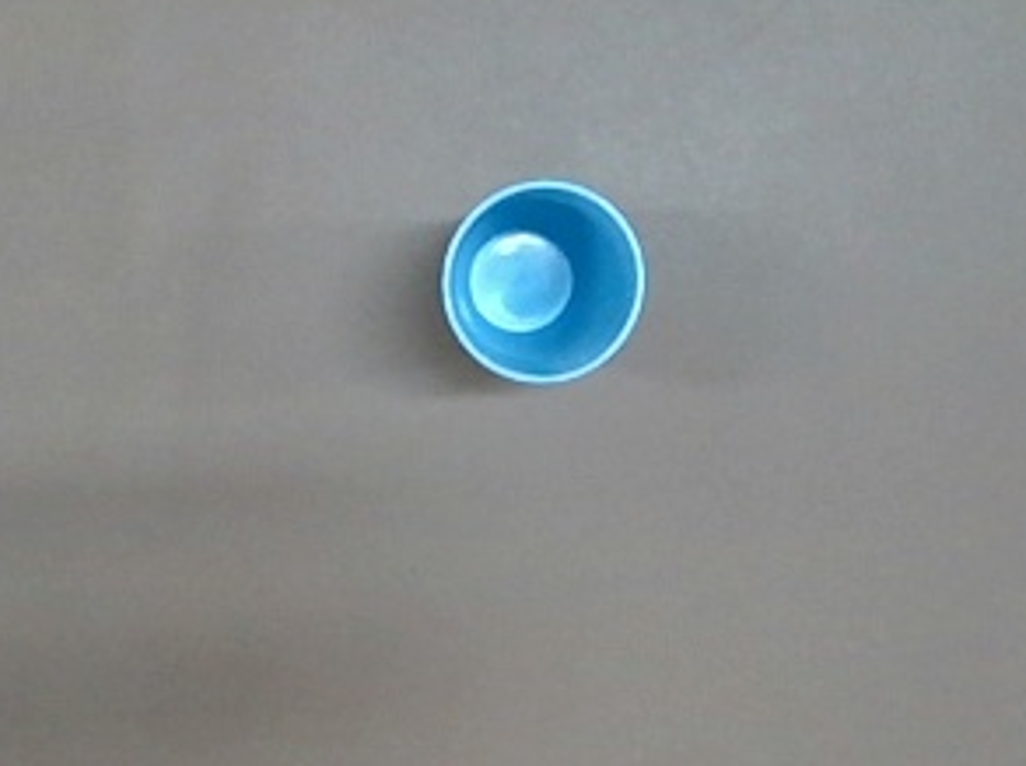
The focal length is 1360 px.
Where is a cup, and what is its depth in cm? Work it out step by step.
Position in the image: (541, 285)
Edges: (442, 283), (642, 283)
Size in the image = 642 - 442 = 200 px
Real size ≈ 8.8 cm
Distance = focal length × real size / size in the image = 1360 × 8.8 / 200 = 59.8 cm
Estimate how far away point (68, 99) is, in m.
0.622
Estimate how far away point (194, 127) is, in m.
0.624
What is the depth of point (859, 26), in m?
0.616
